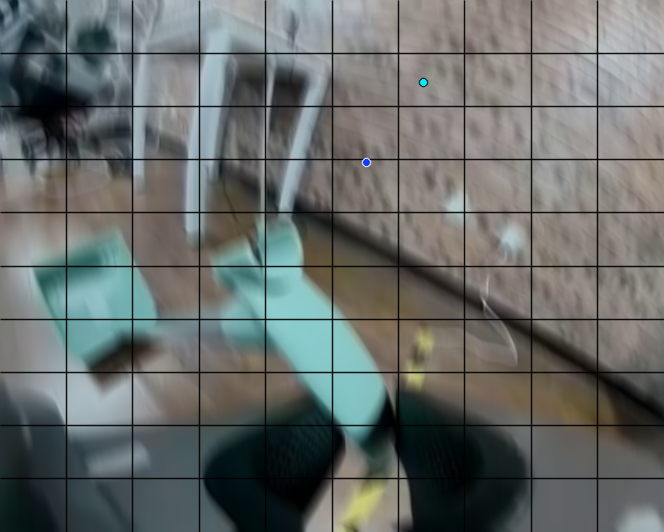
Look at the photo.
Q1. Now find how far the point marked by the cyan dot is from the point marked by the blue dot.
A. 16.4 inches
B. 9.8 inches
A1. A

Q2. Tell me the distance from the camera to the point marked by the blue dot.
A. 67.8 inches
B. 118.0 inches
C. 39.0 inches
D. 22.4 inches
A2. C

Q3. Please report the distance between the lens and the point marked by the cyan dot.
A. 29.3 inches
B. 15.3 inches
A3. A

